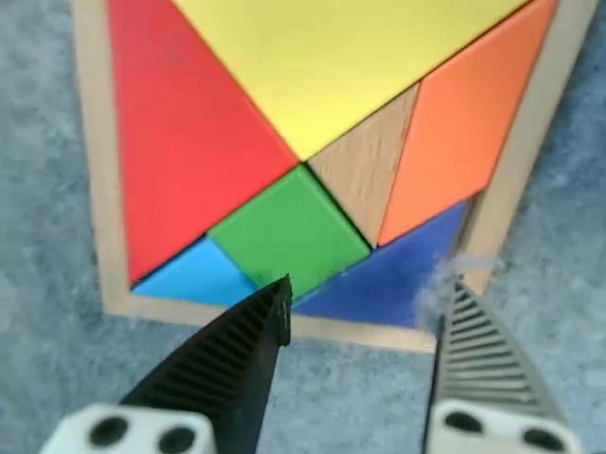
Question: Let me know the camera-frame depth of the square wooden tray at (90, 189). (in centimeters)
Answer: 12.1cm

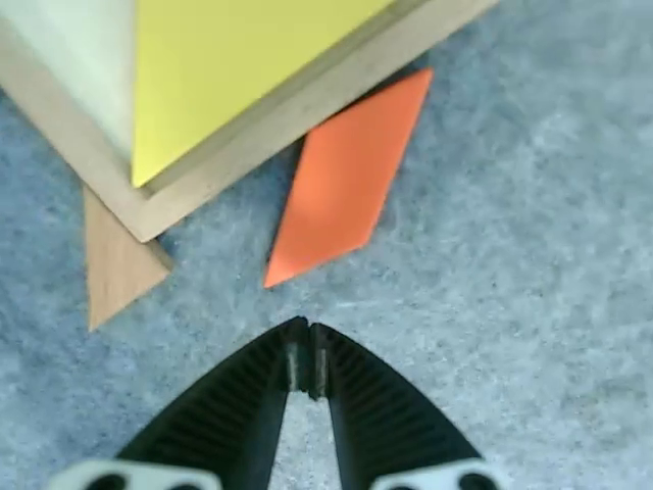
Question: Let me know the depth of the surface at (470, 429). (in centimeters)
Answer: 16.9cm

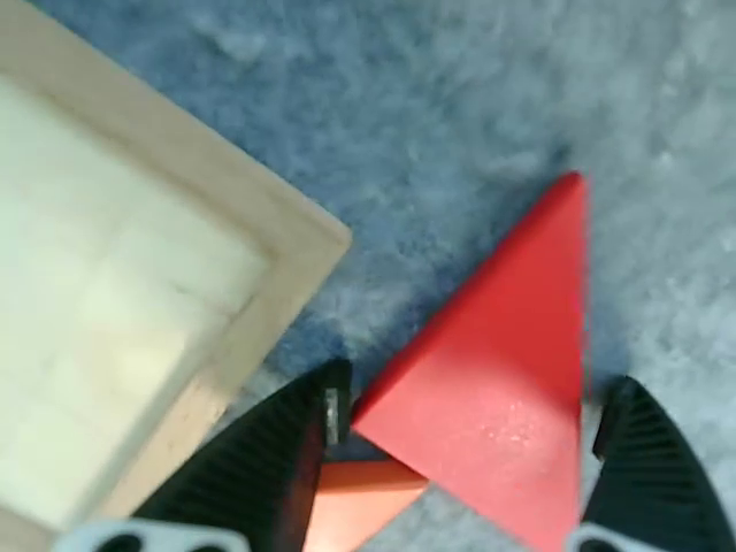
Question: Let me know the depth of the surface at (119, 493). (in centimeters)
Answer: 11.8cm

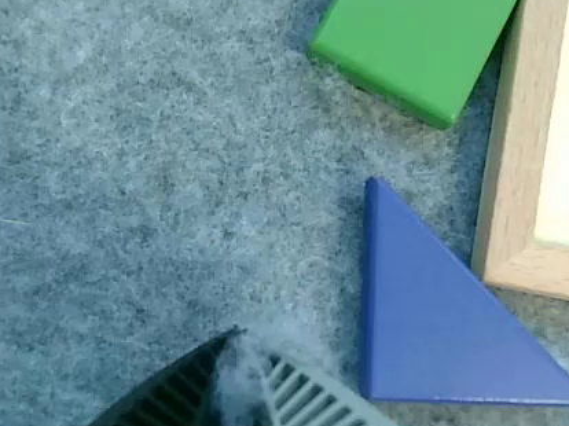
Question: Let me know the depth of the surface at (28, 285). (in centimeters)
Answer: 13.2cm

